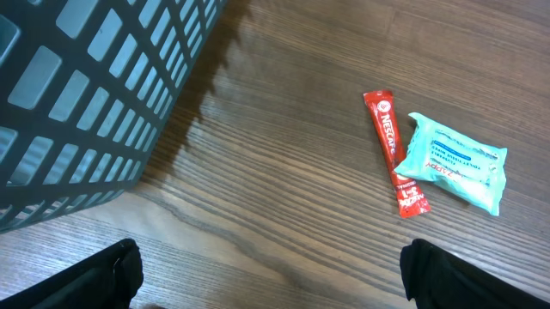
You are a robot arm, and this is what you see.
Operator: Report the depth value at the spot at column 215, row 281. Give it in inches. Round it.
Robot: It's 12 inches away.
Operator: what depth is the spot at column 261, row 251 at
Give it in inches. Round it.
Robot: 12 inches from the camera.
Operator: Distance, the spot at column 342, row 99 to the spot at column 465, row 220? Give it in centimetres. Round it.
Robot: About 21 centimetres.
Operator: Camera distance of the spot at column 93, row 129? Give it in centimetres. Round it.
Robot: It's about 18 centimetres away.
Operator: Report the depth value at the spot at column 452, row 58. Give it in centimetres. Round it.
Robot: The depth is 36 centimetres.
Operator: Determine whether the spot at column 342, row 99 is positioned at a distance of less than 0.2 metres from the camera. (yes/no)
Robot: No.
